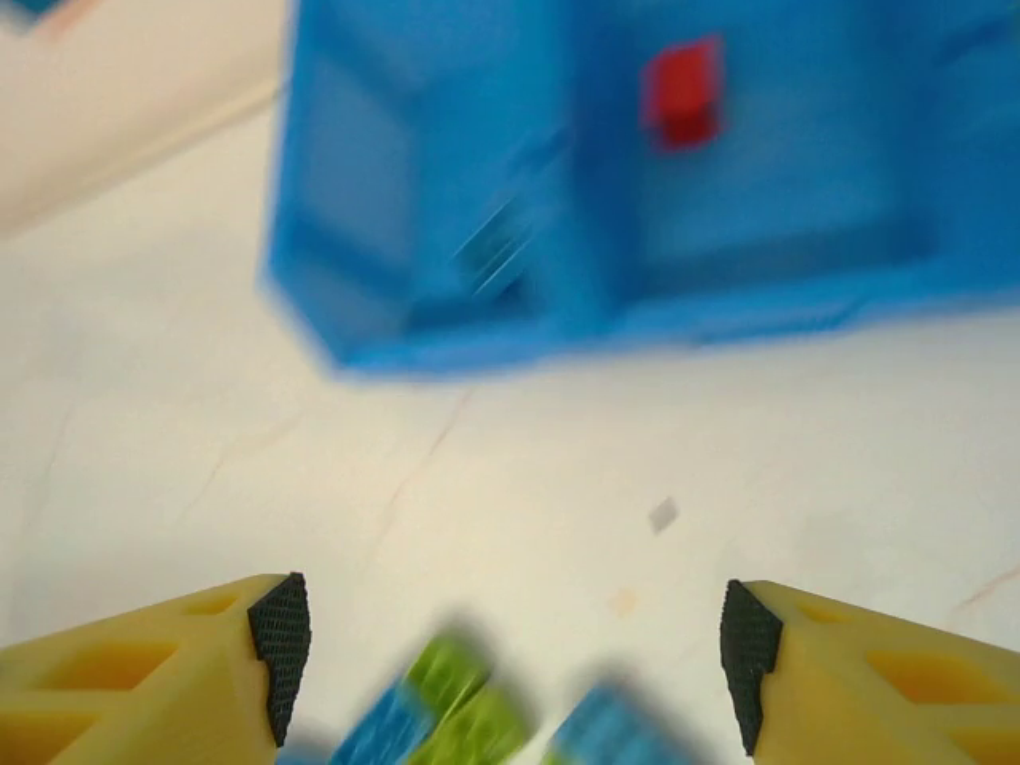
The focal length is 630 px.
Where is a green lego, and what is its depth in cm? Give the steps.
Position in the image: (448, 673)
Edge pixels: (421, 698), (470, 649)
Span in the image = √((470 - 421)² + (698 - 649)²) = 69 px
Actual span ≈ 3.5 cm
Depth = focal length · actual span / span in the image = 630 · 3.5 / 69 = 32.0 cm
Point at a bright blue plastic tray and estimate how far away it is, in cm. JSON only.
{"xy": [483, 211], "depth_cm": 39.8}
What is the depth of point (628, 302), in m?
0.317
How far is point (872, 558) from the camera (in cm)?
27.0
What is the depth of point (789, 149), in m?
0.322
